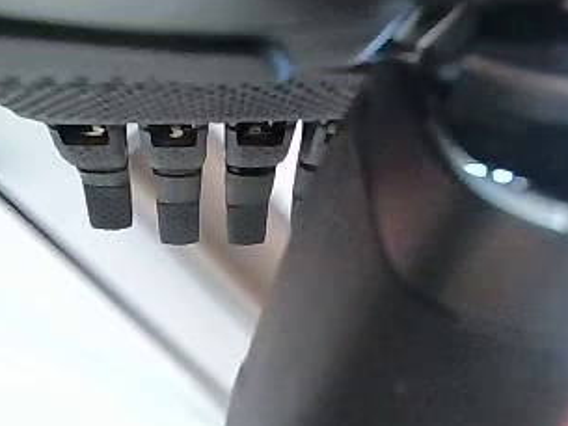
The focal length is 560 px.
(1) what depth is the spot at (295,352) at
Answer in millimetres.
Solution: approx. 62 mm
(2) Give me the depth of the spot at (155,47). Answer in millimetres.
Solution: approx. 55 mm
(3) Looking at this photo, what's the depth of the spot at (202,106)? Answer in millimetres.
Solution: approx. 77 mm
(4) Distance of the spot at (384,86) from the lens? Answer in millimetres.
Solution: approx. 56 mm
